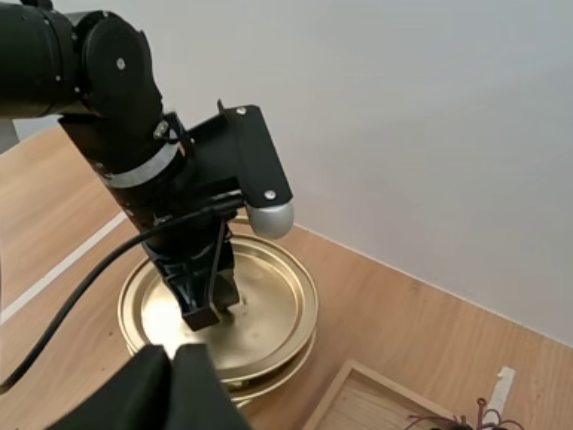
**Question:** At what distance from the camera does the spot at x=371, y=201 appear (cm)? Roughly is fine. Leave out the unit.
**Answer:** 61

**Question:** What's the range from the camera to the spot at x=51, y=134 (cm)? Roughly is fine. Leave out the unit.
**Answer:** 79

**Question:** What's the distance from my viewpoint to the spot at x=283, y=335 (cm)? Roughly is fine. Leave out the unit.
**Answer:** 48

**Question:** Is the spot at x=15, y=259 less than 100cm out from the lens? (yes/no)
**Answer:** Yes

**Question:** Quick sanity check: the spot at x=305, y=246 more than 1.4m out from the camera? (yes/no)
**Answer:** No

